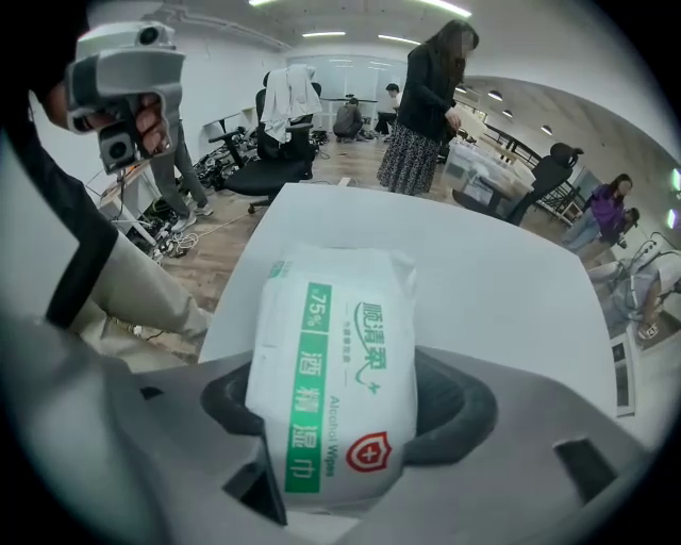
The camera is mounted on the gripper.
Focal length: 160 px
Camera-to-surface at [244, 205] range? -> About 140.3 cm
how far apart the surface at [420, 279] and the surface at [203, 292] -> About 130.2 cm
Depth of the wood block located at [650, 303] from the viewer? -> The camera can't see the wood block from here.
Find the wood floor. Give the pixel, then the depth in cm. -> [230, 256], 108.8 cm
